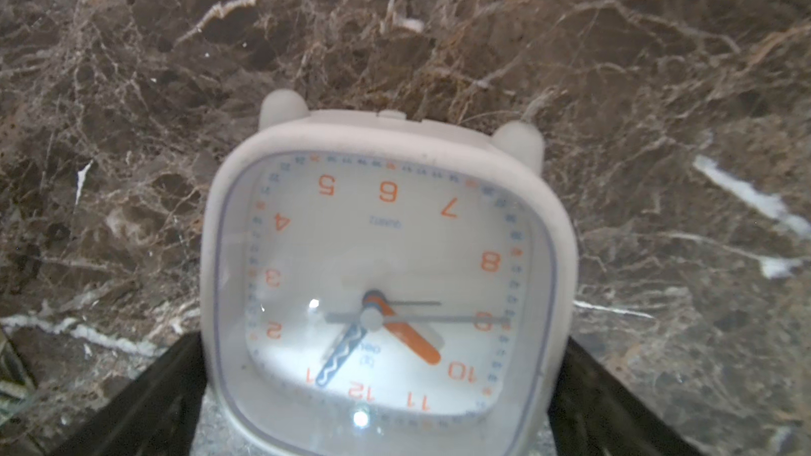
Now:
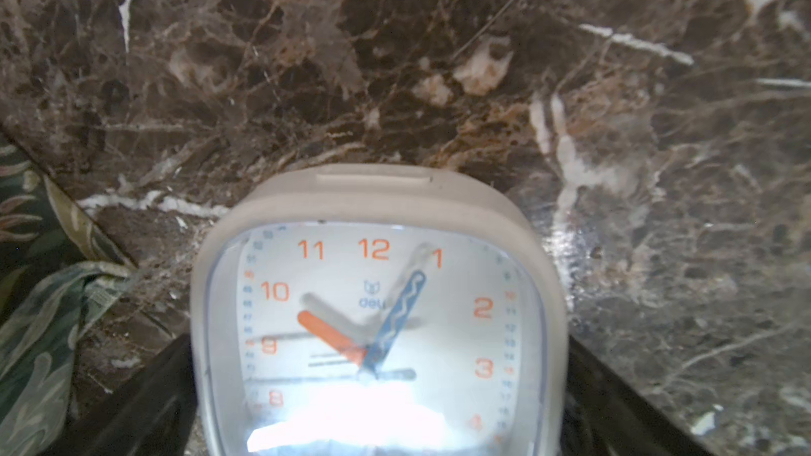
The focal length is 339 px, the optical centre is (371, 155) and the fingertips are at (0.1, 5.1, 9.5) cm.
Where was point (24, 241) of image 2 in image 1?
out of view
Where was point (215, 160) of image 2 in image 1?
[128, 299]
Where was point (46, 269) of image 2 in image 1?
out of view
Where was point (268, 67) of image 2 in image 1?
[183, 232]
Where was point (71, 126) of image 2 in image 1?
[14, 254]
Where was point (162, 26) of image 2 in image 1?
[108, 190]
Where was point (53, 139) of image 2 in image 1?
out of view
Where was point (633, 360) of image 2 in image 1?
out of view
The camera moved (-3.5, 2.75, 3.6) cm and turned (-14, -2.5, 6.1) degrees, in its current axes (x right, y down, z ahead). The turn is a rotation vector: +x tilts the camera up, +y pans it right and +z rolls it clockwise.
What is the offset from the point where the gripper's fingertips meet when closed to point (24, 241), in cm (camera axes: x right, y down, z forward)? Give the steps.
In image 1: out of view, so can't triangulate
Depth by eye ≈ 12.2 cm
Right of the camera ≈ -12.5 cm
Down from the camera ≈ 2.9 cm
From the fingertips = (right, down, depth) - fingertips = (-12.5, 2.9, 12.2) - (0.1, 5.1, 9.5) = (-12.6, -2.2, 2.7) cm
Would the fingertips close on that exact spot? no
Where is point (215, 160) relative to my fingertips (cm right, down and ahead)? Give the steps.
In image 1: (128, 299)
Lens distortion: small, but non-square pixels can throw off triangulation
Depth by eye ≈ 11.7 cm
Right of the camera = (x - centre x) × depth / focal length = (215 - 371) × 11.7 / 339 = -5.4 cm
Down from the camera = (y - centre y) × depth / focal length = (160 - 155) × 11.7 / 339 = 0.2 cm
From the fingertips = (right, down, depth) - fingertips = (-5.4, 0.2, 11.7) - (0.1, 5.1, 9.5) = (-5.5, -4.9, 2.2) cm
Would the fingertips close on that exact spot? no
